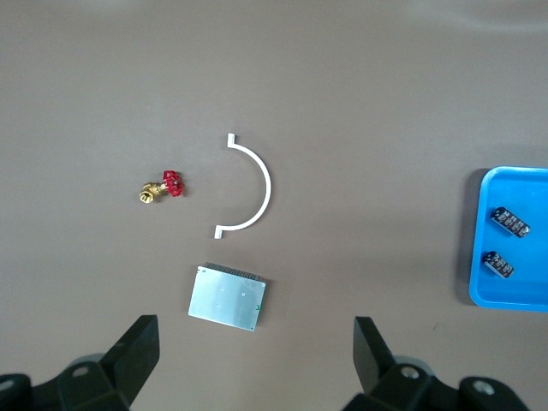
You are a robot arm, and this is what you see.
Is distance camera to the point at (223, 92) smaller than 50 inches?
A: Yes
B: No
A
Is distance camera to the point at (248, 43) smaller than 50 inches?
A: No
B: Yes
B
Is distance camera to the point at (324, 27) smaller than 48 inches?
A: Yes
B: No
A
